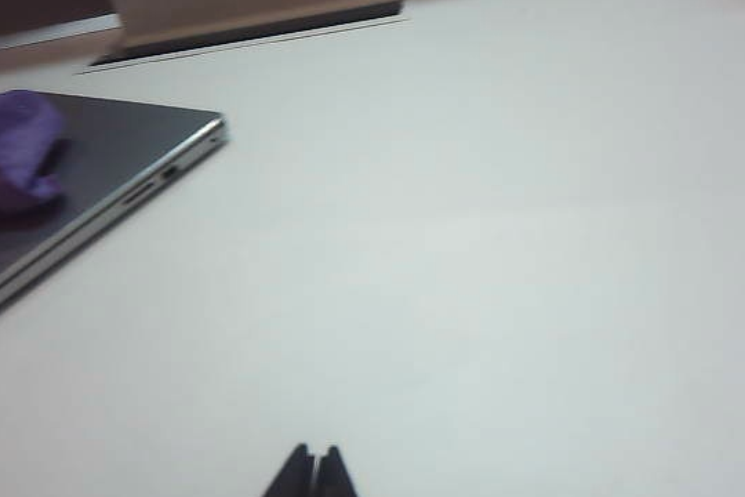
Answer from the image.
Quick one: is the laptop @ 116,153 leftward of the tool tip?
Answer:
yes
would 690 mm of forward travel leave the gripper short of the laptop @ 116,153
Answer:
no
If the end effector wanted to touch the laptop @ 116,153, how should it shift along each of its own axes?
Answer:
192 mm to the left / 116 mm down / 360 mm forward
